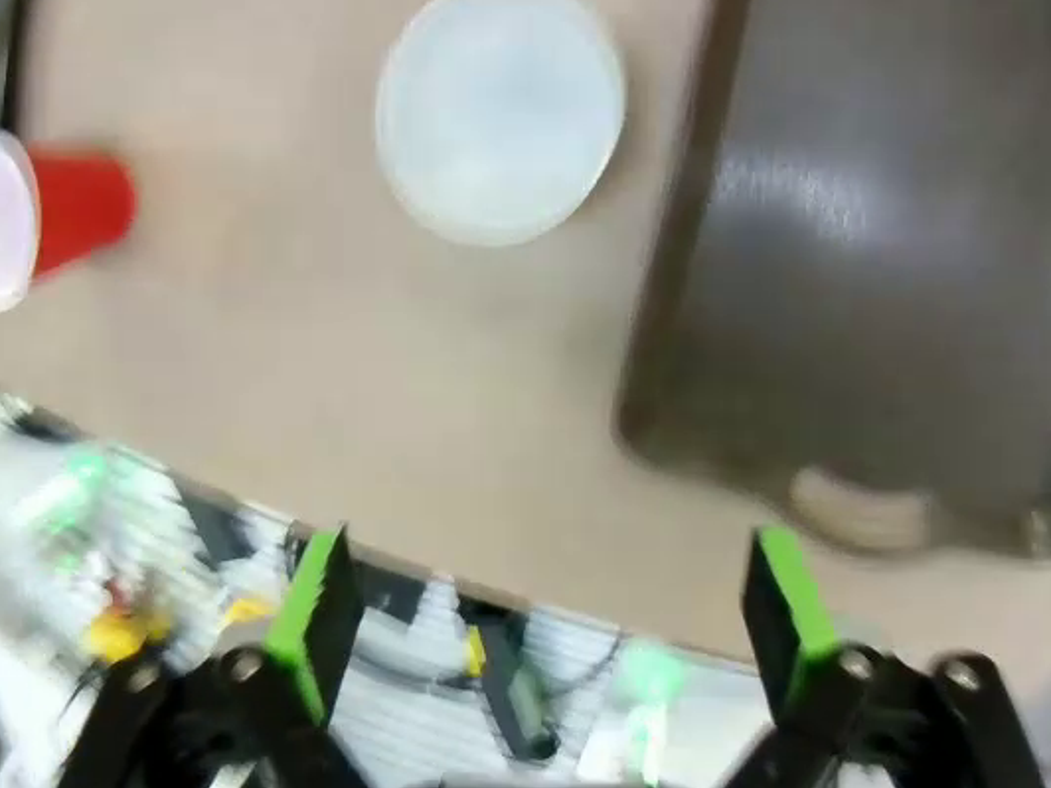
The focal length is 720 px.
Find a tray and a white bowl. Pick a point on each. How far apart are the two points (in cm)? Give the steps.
Tray: at (899, 324), depth ≈ 32.7 cm
White bowl: at (500, 101), depth ≈ 35.1 cm
Difference across the image ≈ 23.1 cm
Depth difference = 35.1 - 32.7 = 2.4 cm
Distance = sqrt(difference across the image^2 + depth difference^2) = sqrt(23.1^2 + 2.4^2) = 23.2 cm
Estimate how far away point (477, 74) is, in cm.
35.0
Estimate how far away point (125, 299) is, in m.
0.45
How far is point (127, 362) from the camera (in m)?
0.47
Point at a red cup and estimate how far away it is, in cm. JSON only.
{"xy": [30, 210], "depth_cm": 32.0}
